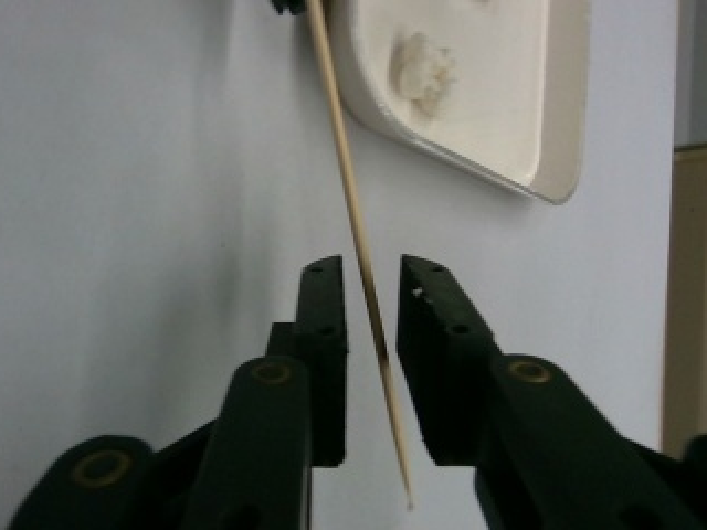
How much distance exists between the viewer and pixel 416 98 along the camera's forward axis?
0.16 meters

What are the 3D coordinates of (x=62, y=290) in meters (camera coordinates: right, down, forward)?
(-0.057, 0.005, 0.091)

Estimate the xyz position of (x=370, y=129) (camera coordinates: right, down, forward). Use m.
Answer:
(0.005, -0.042, 0.150)

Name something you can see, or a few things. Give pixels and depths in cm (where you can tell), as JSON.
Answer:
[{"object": "stick", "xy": [356, 235]}, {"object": "tray", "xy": [553, 133], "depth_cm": 23.1}]

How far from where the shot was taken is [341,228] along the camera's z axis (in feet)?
0.47

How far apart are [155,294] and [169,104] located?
43 mm

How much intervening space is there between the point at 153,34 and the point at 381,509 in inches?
5.97

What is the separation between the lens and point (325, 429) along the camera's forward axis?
0.07m

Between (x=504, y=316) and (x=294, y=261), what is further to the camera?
(x=504, y=316)

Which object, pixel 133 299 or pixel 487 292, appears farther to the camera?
pixel 487 292

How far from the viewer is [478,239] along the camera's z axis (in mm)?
199

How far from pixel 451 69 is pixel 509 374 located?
0.12 metres

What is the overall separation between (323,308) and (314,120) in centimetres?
7.5

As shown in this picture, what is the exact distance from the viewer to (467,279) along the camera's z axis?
0.19 meters

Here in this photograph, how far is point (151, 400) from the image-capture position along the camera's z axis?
10.4 cm

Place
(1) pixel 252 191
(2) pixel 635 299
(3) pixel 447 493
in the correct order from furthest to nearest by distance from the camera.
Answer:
1. (2) pixel 635 299
2. (3) pixel 447 493
3. (1) pixel 252 191

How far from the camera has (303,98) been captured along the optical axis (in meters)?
0.14

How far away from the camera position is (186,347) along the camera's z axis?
0.11 metres
